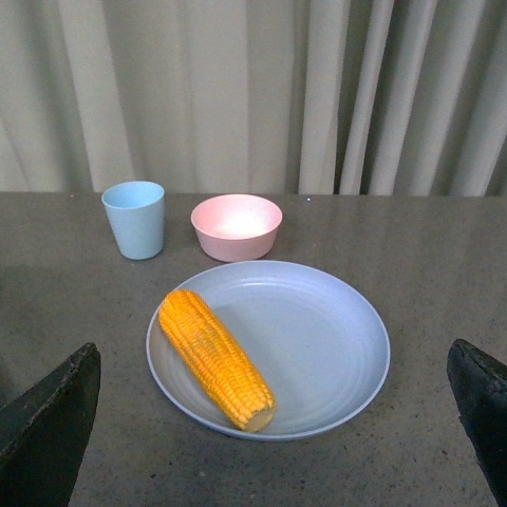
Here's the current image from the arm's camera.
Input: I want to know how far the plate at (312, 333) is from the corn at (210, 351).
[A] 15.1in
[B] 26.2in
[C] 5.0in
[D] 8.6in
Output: C
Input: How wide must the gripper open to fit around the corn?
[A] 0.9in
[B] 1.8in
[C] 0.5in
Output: B
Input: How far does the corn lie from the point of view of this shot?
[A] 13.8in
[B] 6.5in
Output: A
